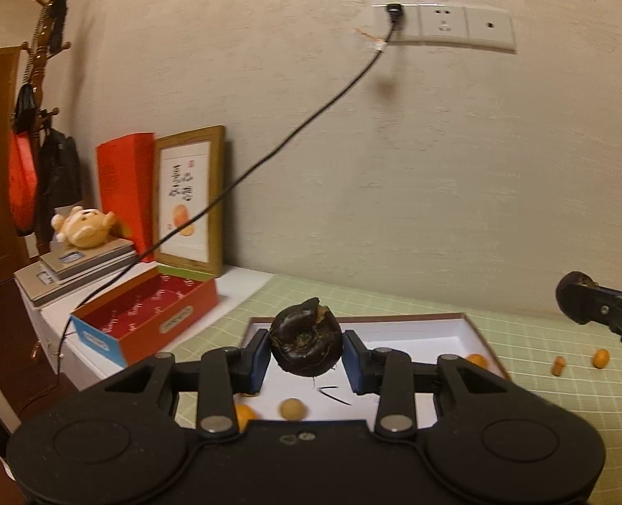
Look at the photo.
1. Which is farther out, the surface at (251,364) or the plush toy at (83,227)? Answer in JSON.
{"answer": "plush toy at (83,227)"}
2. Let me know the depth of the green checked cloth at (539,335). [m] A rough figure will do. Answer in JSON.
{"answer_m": 0.40}
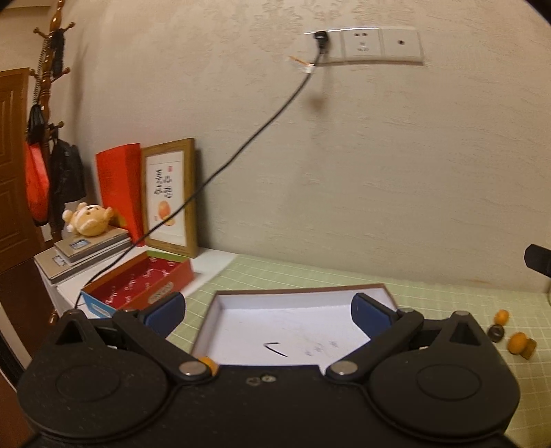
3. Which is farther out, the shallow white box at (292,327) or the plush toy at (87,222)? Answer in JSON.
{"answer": "plush toy"}
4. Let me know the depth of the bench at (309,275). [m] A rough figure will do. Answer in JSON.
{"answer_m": 0.58}
